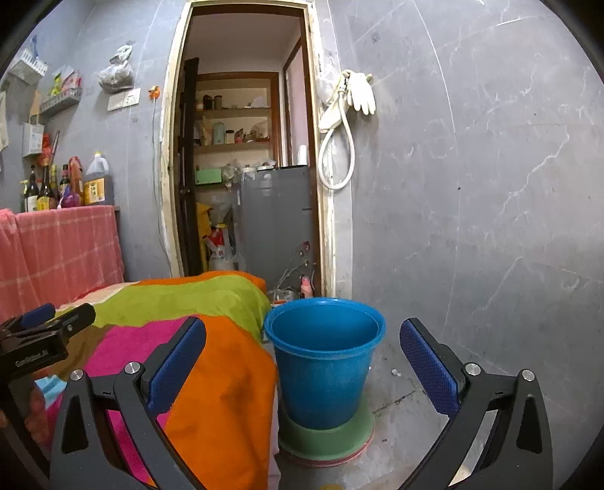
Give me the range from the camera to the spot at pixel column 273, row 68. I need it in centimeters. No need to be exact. 184 centimeters
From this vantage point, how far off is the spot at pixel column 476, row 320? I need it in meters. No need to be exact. 0.47 meters
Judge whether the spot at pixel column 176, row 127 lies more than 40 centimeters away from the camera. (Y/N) Y
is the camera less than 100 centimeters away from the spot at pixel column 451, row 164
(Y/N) Y
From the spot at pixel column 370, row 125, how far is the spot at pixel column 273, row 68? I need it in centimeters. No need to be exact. 181 centimeters
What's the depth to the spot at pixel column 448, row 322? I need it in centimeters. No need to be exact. 57 centimeters
